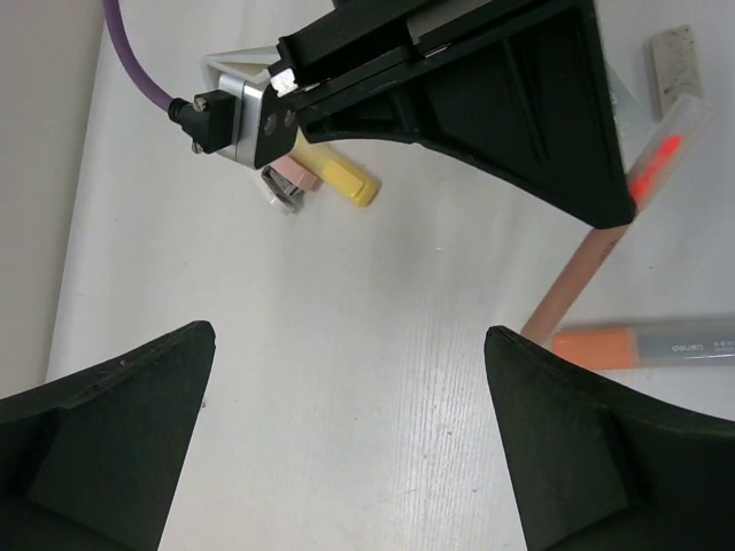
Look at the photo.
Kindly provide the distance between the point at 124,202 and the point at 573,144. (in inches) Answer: 20
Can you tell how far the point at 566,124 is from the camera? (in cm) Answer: 15
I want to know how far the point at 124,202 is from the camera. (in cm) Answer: 51
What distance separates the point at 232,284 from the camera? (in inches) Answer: 16
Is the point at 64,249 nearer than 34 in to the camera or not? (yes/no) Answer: yes
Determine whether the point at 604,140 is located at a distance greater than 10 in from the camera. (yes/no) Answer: no
